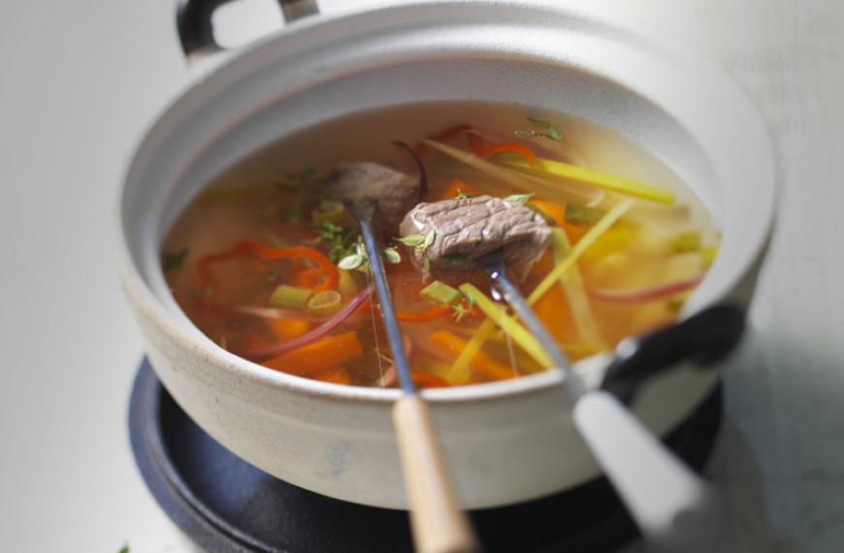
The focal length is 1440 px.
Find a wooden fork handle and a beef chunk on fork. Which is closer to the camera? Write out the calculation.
Wooden fork handle: pixel (430, 484), depth: about 32.9 cm
Beef chunk on fork: pixel (474, 237), depth: about 42.6 cm
Compare the depths: 32.9 < 42.6
Answer: wooden fork handle
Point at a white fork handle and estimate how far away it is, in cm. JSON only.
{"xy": [650, 478], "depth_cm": 32.8}
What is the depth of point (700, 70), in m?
0.417
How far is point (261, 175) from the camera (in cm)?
50.8
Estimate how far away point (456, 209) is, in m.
0.441
